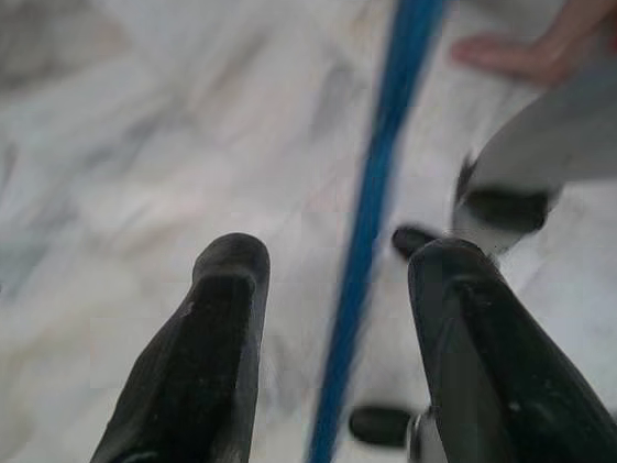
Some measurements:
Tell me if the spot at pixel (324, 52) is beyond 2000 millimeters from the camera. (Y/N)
N
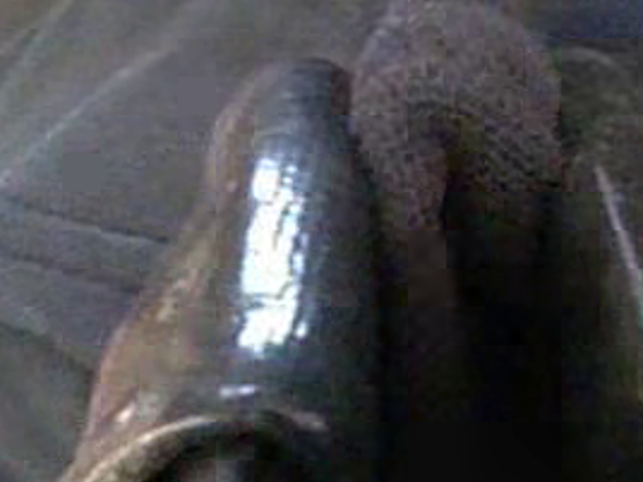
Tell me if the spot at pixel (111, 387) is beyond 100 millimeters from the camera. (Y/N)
N
